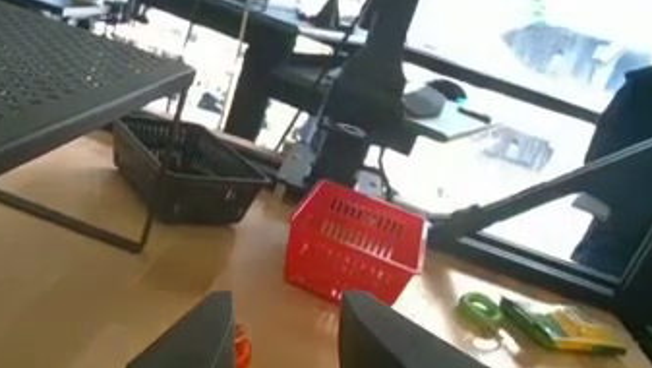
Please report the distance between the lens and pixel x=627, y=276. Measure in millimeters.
764 millimeters.
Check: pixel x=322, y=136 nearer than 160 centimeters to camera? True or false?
True.
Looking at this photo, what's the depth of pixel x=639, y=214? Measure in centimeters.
77.2 centimeters.
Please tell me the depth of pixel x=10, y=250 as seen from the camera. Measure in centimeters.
42.5 centimeters.
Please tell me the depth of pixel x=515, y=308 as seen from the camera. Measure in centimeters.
64.9 centimeters.
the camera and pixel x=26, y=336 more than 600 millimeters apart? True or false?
False.
